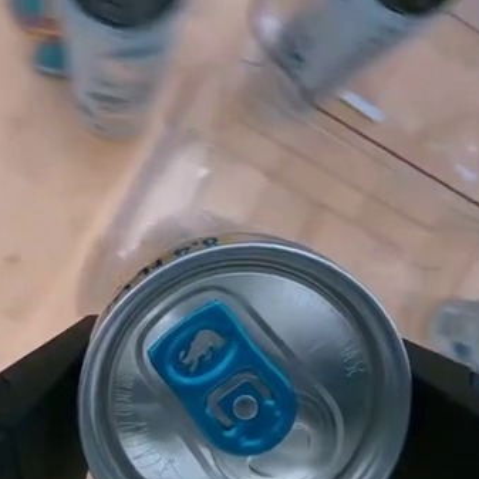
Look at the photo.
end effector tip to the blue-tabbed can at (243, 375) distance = 31 mm
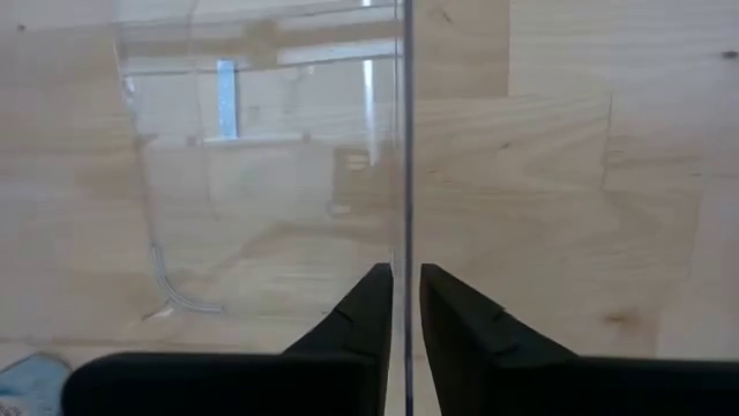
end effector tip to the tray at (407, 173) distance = 92 mm
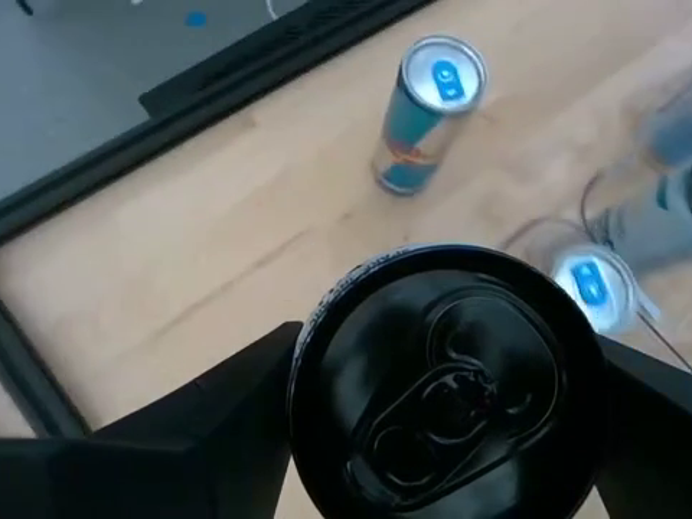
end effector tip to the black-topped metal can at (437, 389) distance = 34 mm
